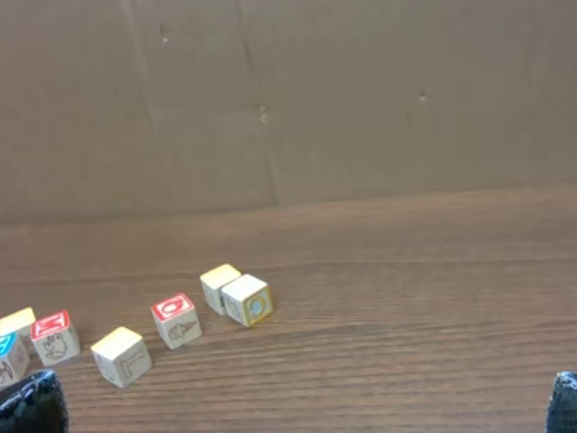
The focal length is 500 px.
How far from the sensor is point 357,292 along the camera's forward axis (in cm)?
44.6

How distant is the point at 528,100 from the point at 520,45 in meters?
0.060

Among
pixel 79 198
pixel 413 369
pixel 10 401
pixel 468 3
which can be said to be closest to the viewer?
pixel 10 401

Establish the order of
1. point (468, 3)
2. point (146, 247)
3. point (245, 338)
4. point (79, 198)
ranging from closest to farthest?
point (245, 338), point (468, 3), point (146, 247), point (79, 198)

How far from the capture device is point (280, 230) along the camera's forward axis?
0.585 m

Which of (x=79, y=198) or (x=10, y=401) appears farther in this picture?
(x=79, y=198)

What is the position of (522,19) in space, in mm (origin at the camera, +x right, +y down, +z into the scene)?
(241, -203, 504)

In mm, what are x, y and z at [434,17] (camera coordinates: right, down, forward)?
(155, -211, 523)

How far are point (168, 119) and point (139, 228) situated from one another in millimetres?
149

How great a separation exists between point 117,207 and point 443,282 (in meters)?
0.480

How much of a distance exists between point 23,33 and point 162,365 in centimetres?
48.2

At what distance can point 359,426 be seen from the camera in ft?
1.028

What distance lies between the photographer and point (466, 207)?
552 mm

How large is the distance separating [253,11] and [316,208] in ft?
0.789

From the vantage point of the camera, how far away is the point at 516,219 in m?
0.507

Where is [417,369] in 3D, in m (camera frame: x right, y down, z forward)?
(0.091, 0.107, 0.347)

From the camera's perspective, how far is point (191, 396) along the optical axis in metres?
0.366

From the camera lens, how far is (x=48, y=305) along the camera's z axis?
1.724 ft

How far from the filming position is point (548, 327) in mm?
358

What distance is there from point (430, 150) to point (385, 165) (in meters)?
0.056

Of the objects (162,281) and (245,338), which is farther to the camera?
(162,281)

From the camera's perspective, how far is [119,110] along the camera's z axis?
25.69 inches

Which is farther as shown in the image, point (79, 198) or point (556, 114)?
point (79, 198)
